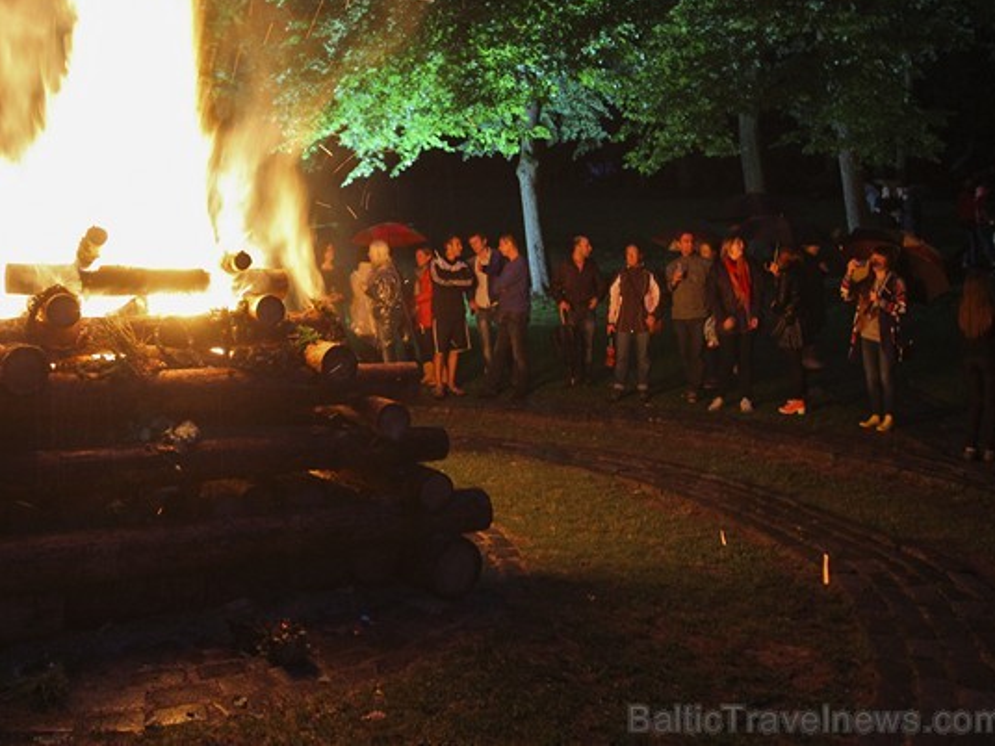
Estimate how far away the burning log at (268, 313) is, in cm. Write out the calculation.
Edge pixels: (245, 310), (287, 310)
True size: about 35.0 cm
Size in pixels = 287 - 245 = 42 px
Focal length: about 1060 px
Depth = focal length * true size / size in pixels = 1060 * 35.0 / 42 = 883.3 cm
